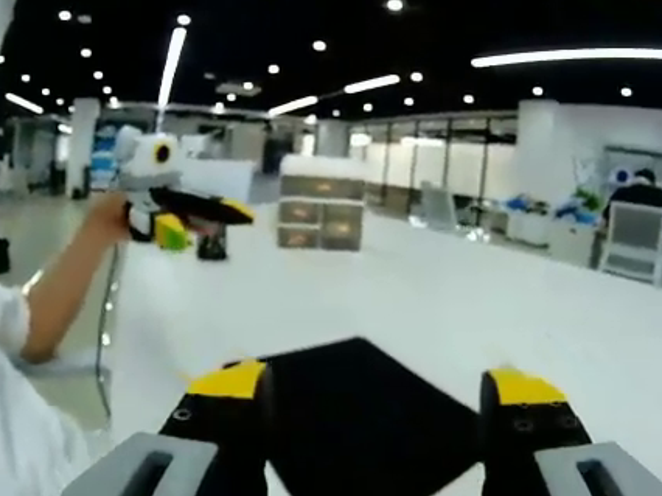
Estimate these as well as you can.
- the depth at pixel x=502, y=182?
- ~476.4 centimetres.
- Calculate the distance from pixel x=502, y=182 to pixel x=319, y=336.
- ~526.7 centimetres.
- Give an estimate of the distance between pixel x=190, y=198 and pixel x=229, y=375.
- ~32.4 centimetres.
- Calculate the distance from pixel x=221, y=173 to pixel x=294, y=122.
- ~459.3 centimetres.
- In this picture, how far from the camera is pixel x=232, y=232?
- ~104.7 centimetres.
